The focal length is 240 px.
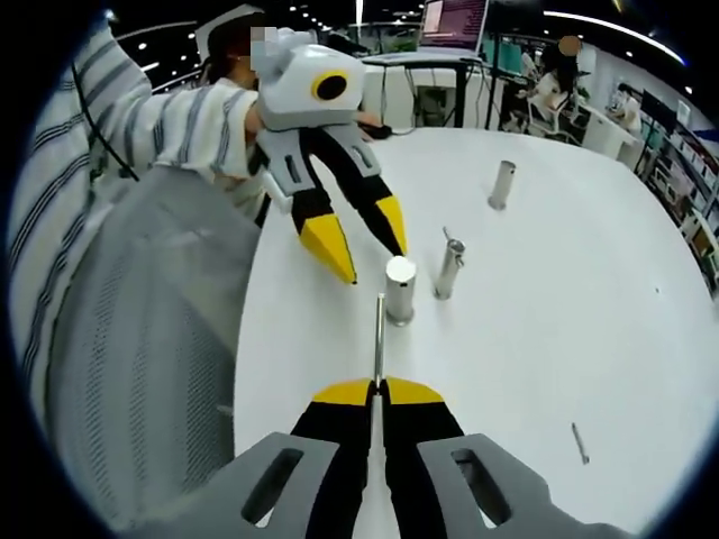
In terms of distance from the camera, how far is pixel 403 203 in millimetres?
283

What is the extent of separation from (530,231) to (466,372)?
194 mm

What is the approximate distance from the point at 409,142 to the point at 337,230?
0.345 meters

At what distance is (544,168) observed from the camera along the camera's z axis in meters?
0.336

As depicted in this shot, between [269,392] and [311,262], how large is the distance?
0.439 feet

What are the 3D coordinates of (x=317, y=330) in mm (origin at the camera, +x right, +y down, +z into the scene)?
(-45, 48, 194)

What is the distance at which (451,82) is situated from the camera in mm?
1328

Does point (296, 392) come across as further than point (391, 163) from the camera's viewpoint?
No

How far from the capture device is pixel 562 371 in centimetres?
14.7

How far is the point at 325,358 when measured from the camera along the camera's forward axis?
18.0 cm

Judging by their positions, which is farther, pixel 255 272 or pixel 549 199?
pixel 549 199

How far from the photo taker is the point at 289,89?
0.375ft

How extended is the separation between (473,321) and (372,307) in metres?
0.088

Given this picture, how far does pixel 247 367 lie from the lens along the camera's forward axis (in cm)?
17.6

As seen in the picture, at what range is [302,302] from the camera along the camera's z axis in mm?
212

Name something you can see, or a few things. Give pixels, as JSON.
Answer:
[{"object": "loose cotter pin", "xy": [580, 442]}]

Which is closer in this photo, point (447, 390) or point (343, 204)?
point (447, 390)

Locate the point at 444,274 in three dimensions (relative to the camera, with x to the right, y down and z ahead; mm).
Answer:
(56, 0, 178)
